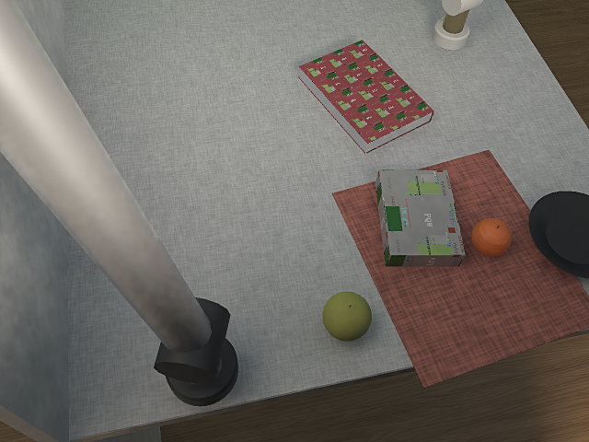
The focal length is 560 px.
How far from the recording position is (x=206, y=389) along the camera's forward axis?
0.81 meters

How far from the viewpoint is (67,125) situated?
0.39 meters

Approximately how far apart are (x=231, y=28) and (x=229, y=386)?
82.2 cm

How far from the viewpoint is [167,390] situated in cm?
84.2

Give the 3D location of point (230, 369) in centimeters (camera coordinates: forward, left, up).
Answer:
(82.7, 9.4, -21.9)

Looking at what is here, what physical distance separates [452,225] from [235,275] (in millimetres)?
382

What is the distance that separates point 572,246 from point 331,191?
0.44m

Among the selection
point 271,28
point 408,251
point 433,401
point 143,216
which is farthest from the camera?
point 433,401

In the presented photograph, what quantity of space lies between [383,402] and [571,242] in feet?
3.05

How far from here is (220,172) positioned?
1.06 metres

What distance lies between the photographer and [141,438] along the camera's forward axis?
4.418 feet

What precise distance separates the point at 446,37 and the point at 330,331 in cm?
74.3

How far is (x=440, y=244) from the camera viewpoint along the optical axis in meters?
0.94

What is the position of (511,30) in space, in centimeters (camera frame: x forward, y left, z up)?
(131.0, -50.5, 44.3)

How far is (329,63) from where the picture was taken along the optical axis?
3.884 feet

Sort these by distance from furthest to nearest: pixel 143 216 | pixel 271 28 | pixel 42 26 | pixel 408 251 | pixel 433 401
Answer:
pixel 433 401, pixel 271 28, pixel 42 26, pixel 408 251, pixel 143 216

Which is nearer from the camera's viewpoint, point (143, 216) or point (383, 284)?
point (143, 216)

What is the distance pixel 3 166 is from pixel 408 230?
2.036 ft

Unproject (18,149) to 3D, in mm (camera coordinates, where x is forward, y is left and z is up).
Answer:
(379, 186, 48)

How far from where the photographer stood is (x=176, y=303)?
60.9 centimetres

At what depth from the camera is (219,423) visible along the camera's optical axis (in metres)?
1.69

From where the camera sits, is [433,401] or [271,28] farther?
[433,401]
